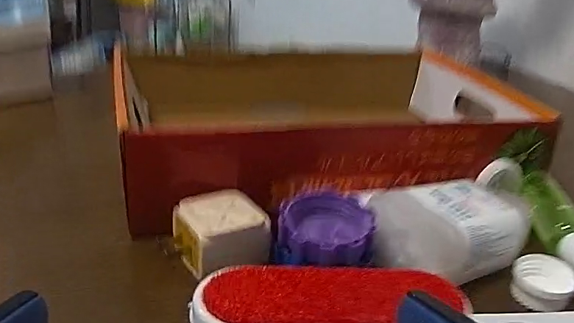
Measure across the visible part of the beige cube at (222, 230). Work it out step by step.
Actual size ~ 5.5 cm
Edges: (174, 244), (268, 218)
Size in pixels = sqrt((268 - 174)**2 + (244 - 218)**2) = 98 px
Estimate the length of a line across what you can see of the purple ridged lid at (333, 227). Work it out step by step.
Actual size ~ 5.3 cm
Edges: (277, 225), (374, 230)
Size in pixels = sqrt((374 - 277)**2 + (230 - 225)**2) = 97 px
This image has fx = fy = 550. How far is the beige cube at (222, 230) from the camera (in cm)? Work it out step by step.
Distance from the camera = focal length * actual size / size in pixels = 550 * 5.5 / 98 = 30.9 cm
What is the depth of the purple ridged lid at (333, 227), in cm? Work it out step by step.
Distance from the camera = focal length * actual size / size in pixels = 550 * 5.3 / 97 = 30.1 cm
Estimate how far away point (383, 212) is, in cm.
30.2
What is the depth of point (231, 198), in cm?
31.9
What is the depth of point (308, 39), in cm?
167.7
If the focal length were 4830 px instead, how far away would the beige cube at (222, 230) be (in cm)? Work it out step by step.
Distance from the camera = focal length * actual size / size in pixels = 4830 * 5.5 / 98 = 271.1 cm
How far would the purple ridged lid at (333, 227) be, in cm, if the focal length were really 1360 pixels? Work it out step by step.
Distance from the camera = focal length * actual size / size in pixels = 1360 * 5.3 / 97 = 74.3 cm
